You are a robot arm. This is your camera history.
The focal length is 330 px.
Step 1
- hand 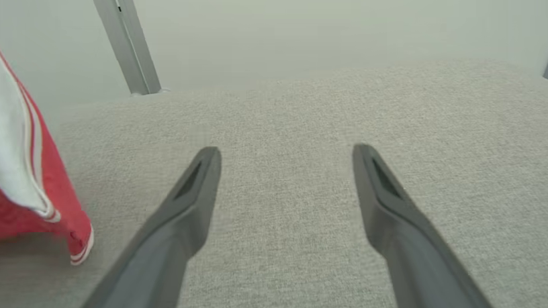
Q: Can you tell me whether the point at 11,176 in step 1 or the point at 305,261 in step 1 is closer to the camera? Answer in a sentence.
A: The point at 11,176 in step 1 is closer to the camera.
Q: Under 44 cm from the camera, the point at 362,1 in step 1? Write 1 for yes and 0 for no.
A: 0
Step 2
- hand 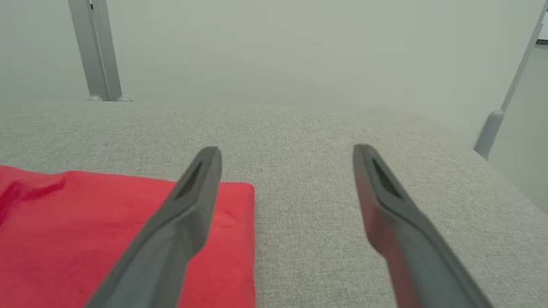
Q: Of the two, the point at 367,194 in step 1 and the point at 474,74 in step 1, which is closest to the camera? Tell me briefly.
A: The point at 367,194 in step 1, it seems.
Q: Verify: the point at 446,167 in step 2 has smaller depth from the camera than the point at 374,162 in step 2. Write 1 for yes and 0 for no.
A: 0
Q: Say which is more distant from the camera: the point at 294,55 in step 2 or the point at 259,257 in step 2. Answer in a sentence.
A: The farther one is the point at 294,55 in step 2.
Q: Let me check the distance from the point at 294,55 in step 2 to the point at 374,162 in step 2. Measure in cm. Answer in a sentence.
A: It comes to 67.7 cm.
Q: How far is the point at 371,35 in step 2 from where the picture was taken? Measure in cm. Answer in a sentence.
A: It's about 72.3 cm away.
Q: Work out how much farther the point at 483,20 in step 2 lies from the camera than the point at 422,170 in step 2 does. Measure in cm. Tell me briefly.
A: Close to 35.1 cm.
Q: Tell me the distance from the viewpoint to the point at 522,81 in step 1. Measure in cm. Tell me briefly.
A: About 38.1 cm from the camera.
